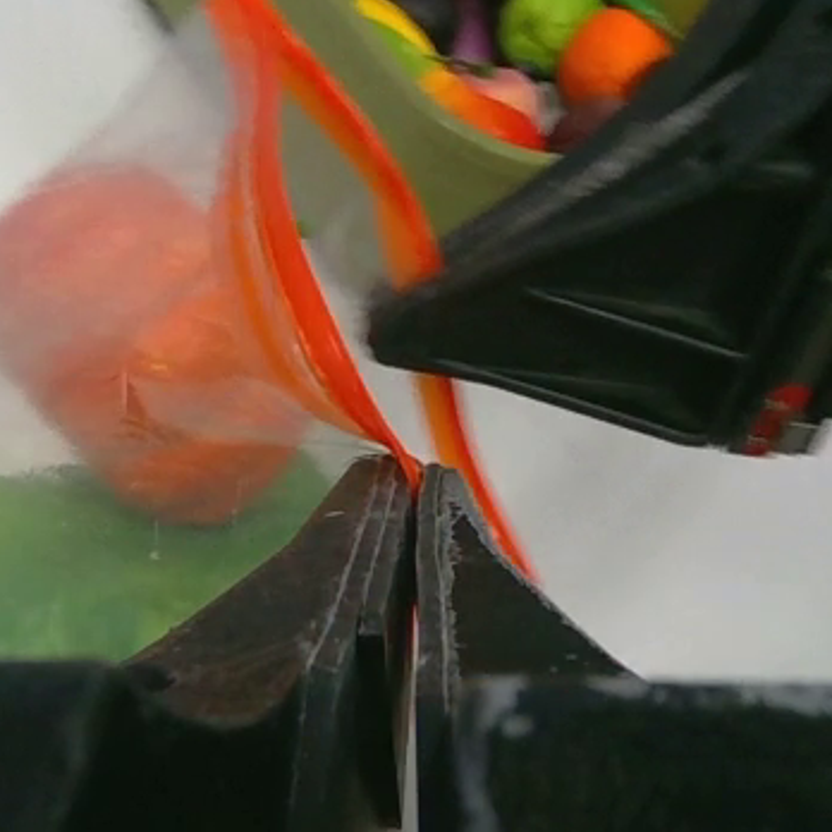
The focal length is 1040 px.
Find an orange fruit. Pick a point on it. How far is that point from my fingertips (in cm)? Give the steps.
Where the fingertips would meet: at (416, 481), depth ≈ 14.9 cm
Orange fruit: at (615, 49), depth ≈ 62.4 cm
Forward = object depth - fingertip depth = 62.4 - 14.9 = 47.5 cm
Right of the fingertips ≈ 10.5 cm
Down from the fingertips ≈ -20.8 cm
Total distance = √(forward² + right² + down²) = √(47.5² + 10.5² + (-20.8)²) = 52.9 cm
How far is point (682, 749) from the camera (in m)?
0.032
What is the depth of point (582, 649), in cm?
8.3
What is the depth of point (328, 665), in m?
0.079
